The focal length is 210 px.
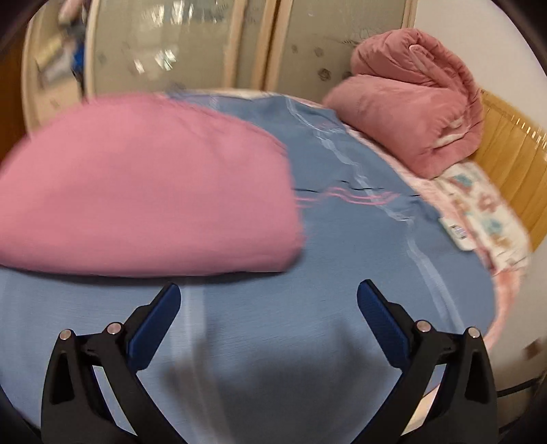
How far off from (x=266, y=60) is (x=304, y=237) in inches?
40.71

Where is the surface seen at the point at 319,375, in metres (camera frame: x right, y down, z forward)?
(0.038, 0.118, 0.128)

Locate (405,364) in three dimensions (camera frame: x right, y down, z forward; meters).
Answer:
(0.050, 0.053, 0.052)

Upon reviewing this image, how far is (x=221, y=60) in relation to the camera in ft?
2.52

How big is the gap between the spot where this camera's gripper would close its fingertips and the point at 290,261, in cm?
6.7

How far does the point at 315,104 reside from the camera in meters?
0.92

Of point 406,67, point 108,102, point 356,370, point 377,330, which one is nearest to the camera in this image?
point 377,330

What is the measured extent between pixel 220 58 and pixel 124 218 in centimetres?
100.2

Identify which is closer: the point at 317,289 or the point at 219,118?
the point at 317,289

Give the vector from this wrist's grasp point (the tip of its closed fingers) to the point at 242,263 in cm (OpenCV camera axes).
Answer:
(-2.5, -0.2, 4.4)

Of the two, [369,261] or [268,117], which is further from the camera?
[268,117]

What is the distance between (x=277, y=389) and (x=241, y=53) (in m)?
1.17

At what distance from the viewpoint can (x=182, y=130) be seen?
23.8cm

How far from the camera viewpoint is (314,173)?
13.94 inches

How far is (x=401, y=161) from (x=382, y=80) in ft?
1.05

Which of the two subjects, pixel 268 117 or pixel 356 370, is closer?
pixel 356 370

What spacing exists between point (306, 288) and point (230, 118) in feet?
0.92

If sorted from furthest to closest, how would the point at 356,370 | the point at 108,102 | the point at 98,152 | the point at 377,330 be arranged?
the point at 108,102 → the point at 98,152 → the point at 356,370 → the point at 377,330

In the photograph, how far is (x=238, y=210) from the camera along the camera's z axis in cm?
18.6

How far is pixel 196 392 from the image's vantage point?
108mm

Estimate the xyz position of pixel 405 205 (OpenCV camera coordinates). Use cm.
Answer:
(24.0, -3.0, 31.6)

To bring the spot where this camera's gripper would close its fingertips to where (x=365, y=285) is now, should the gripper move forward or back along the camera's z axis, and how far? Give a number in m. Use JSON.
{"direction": "back", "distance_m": 0.029}

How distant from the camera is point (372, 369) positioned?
127 millimetres

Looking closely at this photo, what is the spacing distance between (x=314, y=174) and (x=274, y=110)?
42.0 centimetres

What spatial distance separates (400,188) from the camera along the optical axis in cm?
37.3

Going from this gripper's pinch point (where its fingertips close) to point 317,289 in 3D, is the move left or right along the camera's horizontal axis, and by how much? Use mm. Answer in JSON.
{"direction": "right", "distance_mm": 43}

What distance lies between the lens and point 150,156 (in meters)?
0.19
